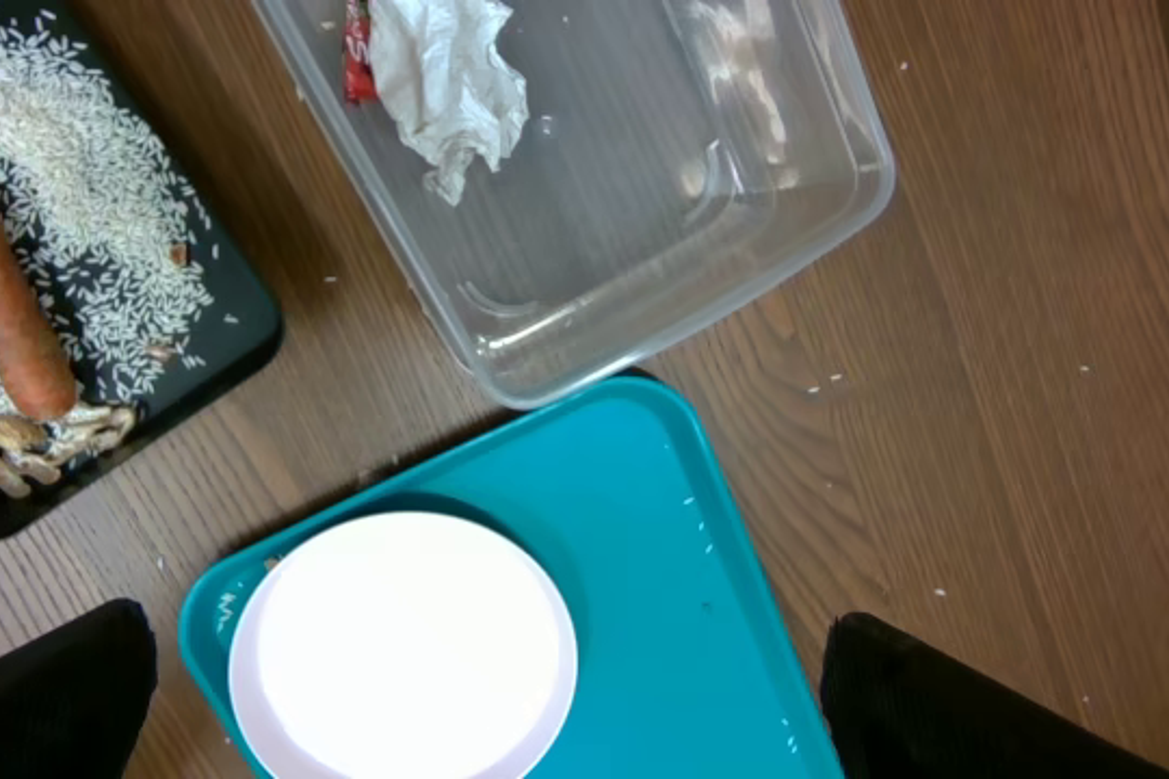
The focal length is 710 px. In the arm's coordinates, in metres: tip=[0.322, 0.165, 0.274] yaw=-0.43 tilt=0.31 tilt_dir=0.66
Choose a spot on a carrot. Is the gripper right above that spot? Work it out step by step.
Carrot: pixel (24, 345)
Where the gripper would land: (411, 362)
Error right in the image ≈ -0.173 m
Error up in the image ≈ 0.013 m
Image right, in the arm's axes = (cos(yaw), sin(yaw)) = (cos(-0.43), sin(-0.43)) = (0.909, -0.417)
Image up, in the arm's axes = (-sin(yaw), cos(yaw)) = (0.417, 0.909)
Move = error right * image right + error up * image up = -0.173 * (0.909, -0.417) + 0.013 * (0.417, 0.909) = (-0.152, 0.084) m
Goal = tip + move = (0.322, 0.165) + (-0.152, 0.084) = (0.170, 0.249) m
Distance to move = sqrt((-0.152)^2 + 0.084^2) = 0.174 m
Lined up (within 0.02 m)? 0.174 >= 0.02, so no
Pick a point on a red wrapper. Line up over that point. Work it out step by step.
Red wrapper: pixel (362, 89)
Where the gripper would land: (411, 362)
Error right in the image ≈ -0.023 m
Error up in the image ≈ 0.128 m
Image right, in the arm's axes = (cos(yaw), sin(yaw)) = (cos(-0.43), sin(-0.43)) = (0.909, -0.417)
Image up, in the arm's axes = (-sin(yaw), cos(yaw)) = (0.417, 0.909)
Move = error right * image right + error up * image up = -0.023 * (0.909, -0.417) + 0.128 * (0.417, 0.909) = (0.032, 0.126) m
Goal = tip + move = (0.322, 0.165) + (0.032, 0.126) = (0.354, 0.291) m
Distance to move = sqrt(0.032^2 + 0.126^2) = 0.130 m
Lined up already (within 0.02 m)? 0.130 >= 0.02, so no
